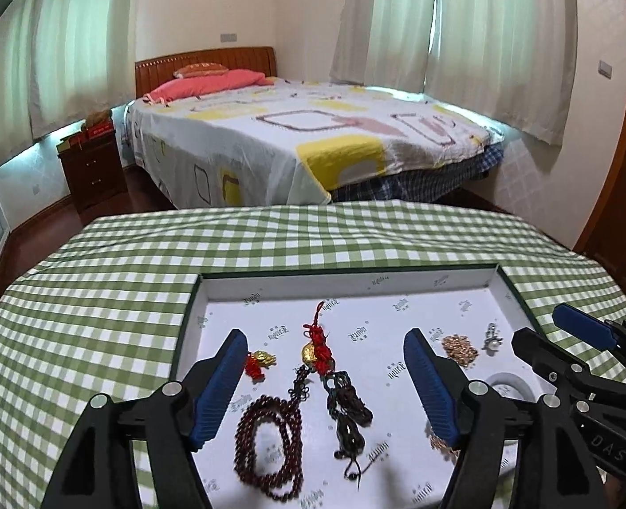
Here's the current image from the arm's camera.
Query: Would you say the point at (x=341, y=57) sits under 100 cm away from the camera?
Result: No
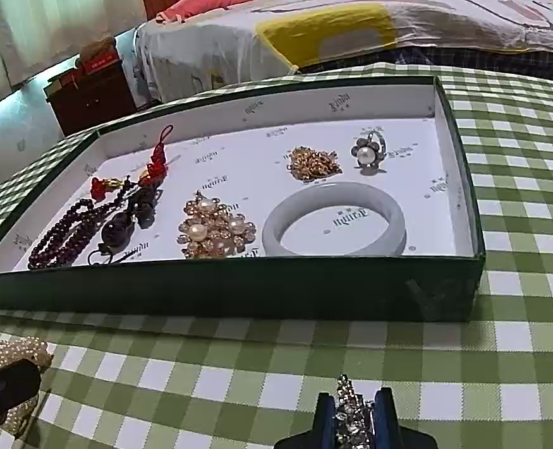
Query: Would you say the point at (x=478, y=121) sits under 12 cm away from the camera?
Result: No
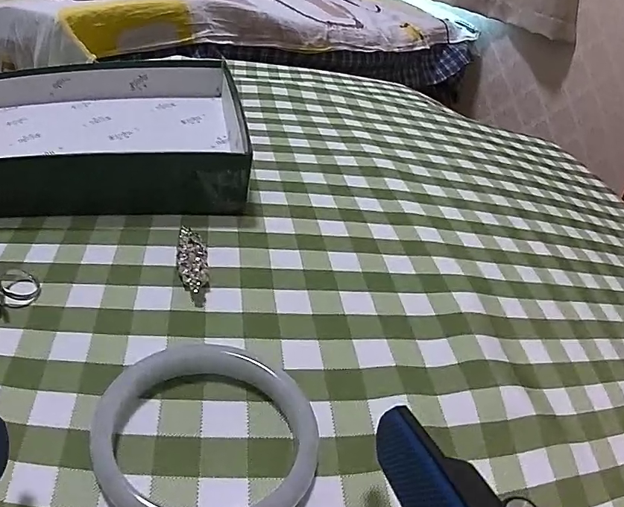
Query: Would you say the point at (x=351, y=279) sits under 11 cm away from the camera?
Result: No
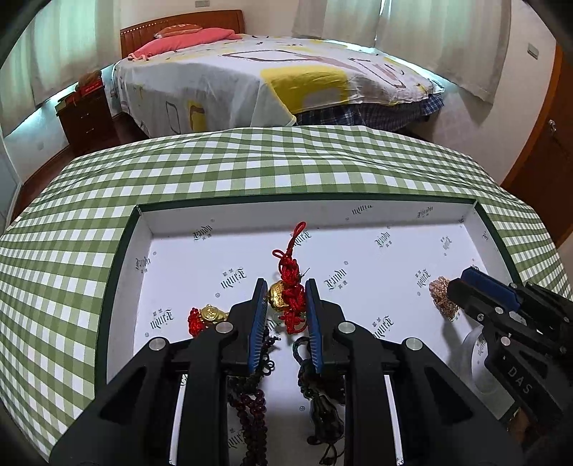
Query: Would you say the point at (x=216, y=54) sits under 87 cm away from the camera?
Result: Yes
